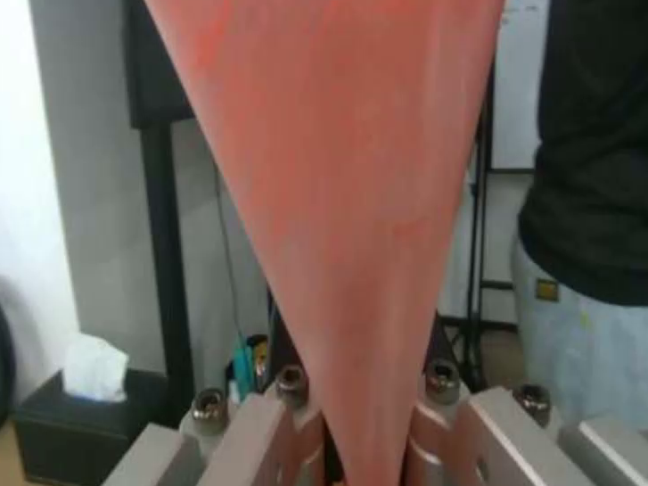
(1) How far away does the spot at (99, 346) sit from the point where this was shot in centimeters? No need to be exact.
Solution: approximately 66 centimetres
(2) Which of the spot at (101, 439) or the spot at (176, 297) is the shorter distance from the camera?
Solution: the spot at (101, 439)
(3) What's the distance between the spot at (99, 346) and the spot at (54, 454) in centimeters? No need to be exact.
Solution: approximately 13 centimetres
(4) From the camera's point of view, which is nearer: the spot at (594, 59) or the spot at (532, 216)?
Solution: the spot at (594, 59)
(5) What depth would a depth sensor at the camera report for the spot at (61, 296) in centimeters? No need to be exact.
Solution: approximately 72 centimetres
(6) Please estimate how far the spot at (101, 439) lies from the spot at (61, 296). Give it in centimeters. No need to be exact.
Solution: approximately 22 centimetres
(7) How far does the camera sit from the spot at (54, 454) in centimeters? No need to be exact.
Solution: approximately 63 centimetres
(8) Checking: how far is the spot at (532, 216) from the spot at (176, 297) in centimeters? No need to be exact.
Solution: approximately 73 centimetres
